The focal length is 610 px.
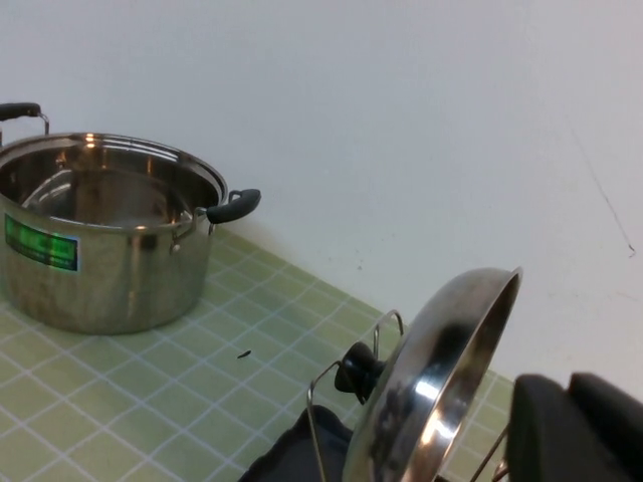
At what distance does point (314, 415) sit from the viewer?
536 mm

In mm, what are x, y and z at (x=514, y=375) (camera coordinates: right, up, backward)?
(217, -134, -681)

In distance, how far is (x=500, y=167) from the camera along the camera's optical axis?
60.2cm

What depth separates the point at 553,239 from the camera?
601 mm

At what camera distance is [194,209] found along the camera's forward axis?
696 mm

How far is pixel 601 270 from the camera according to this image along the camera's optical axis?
58.7 cm

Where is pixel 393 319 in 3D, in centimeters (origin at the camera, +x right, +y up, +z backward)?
(8.5, -7.5, -70.2)

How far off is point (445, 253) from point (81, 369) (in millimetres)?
384

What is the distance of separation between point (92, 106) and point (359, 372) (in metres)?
0.659

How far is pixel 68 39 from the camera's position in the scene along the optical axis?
85.6 cm

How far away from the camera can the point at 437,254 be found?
675 mm

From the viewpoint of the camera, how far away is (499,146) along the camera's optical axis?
1.953 ft

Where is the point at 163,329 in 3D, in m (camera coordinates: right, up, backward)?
(-0.154, -0.074, -0.601)

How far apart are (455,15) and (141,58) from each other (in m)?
0.428

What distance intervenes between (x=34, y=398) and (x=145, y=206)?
0.289m

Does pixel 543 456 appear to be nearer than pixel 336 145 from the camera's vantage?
Yes

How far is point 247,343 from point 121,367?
122 millimetres

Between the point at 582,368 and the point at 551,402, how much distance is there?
59.3cm

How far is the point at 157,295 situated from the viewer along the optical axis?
0.595m

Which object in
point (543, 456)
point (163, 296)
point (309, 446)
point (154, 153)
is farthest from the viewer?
point (154, 153)

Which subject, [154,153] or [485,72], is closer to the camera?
[485,72]

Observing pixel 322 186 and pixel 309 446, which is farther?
pixel 322 186

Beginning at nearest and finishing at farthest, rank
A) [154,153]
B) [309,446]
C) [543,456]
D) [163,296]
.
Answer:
[543,456]
[309,446]
[163,296]
[154,153]
